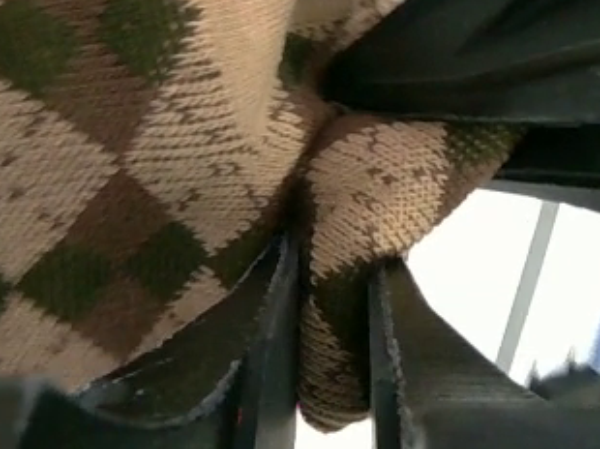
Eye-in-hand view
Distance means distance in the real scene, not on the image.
Input: Find the distance between the point at (277, 389) and the point at (504, 142).
Output: 2.5 in
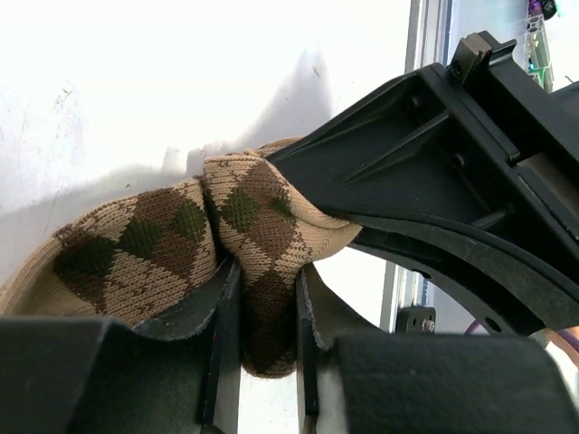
Input: Find the distance between the point at (575, 302) and the point at (452, 217).
Output: 1.7 in
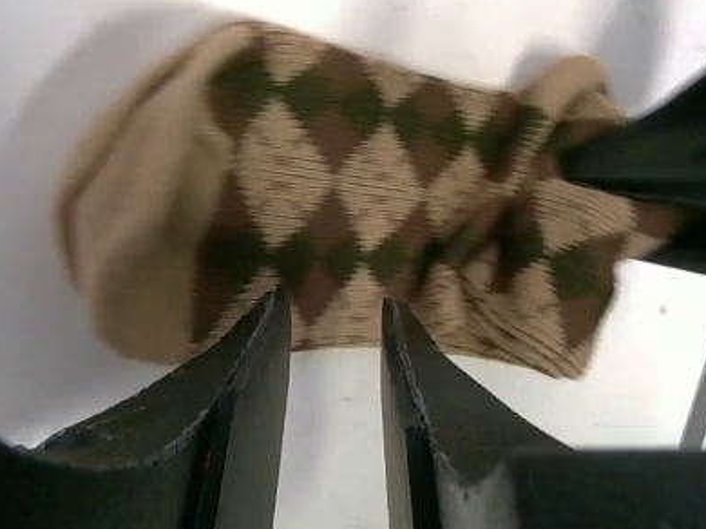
Input: Find the distance between the point at (78, 341) and the point at (294, 109).
Output: 2.8 in
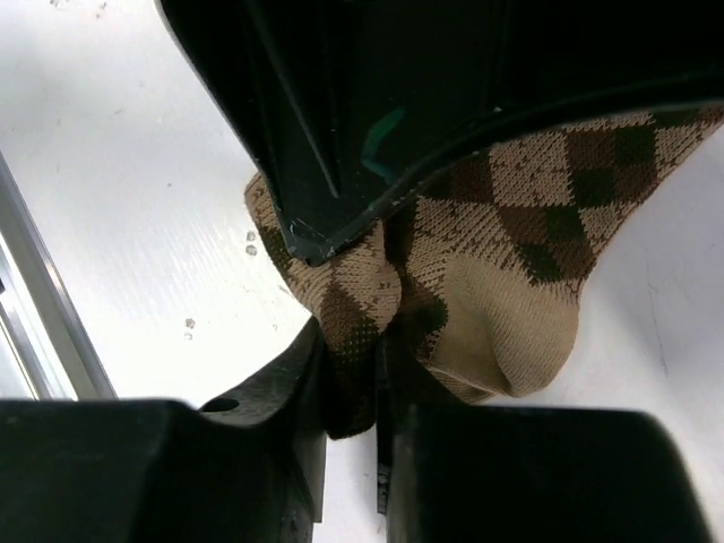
Input: Find the distance between the point at (104, 351) and the point at (312, 513).
Output: 5.3 in
